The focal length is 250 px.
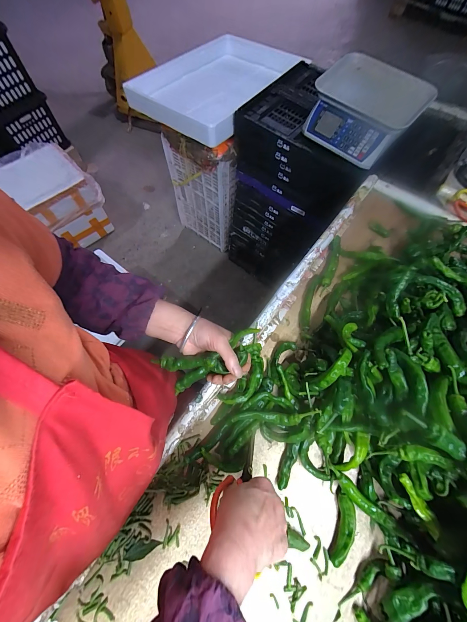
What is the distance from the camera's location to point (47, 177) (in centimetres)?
126.7

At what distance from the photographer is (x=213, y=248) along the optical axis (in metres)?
1.54

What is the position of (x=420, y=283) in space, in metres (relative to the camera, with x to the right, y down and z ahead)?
(0.336, -0.049, 0.457)

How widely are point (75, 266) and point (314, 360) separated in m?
0.39

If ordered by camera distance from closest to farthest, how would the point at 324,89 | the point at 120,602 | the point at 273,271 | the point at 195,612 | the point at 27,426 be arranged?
the point at 27,426
the point at 195,612
the point at 120,602
the point at 324,89
the point at 273,271

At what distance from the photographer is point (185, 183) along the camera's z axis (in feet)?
4.15

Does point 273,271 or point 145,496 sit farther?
point 273,271

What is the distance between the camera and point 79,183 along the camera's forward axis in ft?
4.12

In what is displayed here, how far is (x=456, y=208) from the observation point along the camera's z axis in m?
0.64

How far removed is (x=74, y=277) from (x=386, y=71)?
1019mm

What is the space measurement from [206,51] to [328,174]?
0.88 metres

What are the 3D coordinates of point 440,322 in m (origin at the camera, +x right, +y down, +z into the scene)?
(0.350, 0.019, 0.430)

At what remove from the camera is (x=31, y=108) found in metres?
1.44

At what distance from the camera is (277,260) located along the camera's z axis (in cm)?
120.1

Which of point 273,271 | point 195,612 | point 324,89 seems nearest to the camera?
point 195,612

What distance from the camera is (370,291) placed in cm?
51.5

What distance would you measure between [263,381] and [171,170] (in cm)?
120.6

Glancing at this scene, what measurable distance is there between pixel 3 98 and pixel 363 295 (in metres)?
2.01

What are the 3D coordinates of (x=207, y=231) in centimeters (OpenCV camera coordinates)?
(-14.9, -46.1, 147.9)

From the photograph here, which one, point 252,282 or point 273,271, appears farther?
point 252,282

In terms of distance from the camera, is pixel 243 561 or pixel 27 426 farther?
pixel 243 561

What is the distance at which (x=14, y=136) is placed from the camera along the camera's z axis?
143.8cm

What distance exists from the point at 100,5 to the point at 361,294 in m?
2.74
